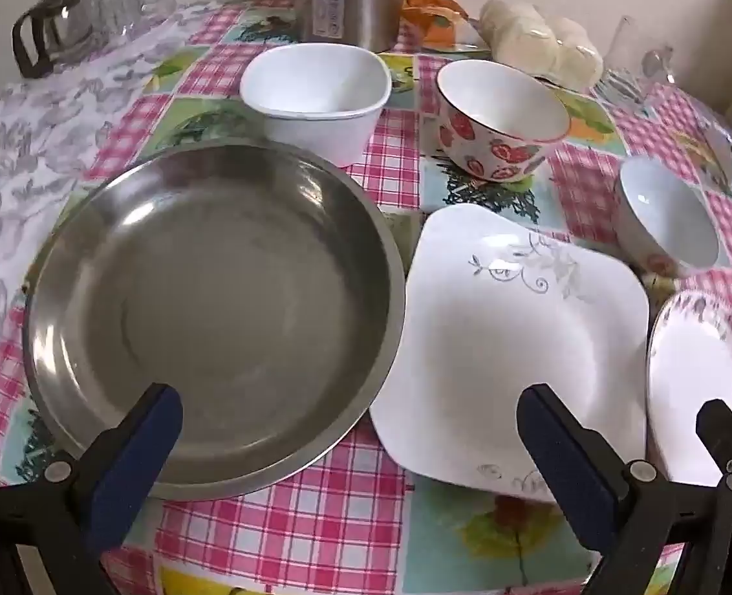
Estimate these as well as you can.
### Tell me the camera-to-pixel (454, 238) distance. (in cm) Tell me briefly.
Depth: 24.3 centimetres.

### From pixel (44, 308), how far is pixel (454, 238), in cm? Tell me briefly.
Estimated: 26.9 centimetres.

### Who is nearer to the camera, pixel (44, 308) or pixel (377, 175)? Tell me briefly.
That's pixel (44, 308).

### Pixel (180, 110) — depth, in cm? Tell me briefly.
That's 32.3 centimetres.

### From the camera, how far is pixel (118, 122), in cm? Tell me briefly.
The camera is 31.5 centimetres from pixel (118, 122).

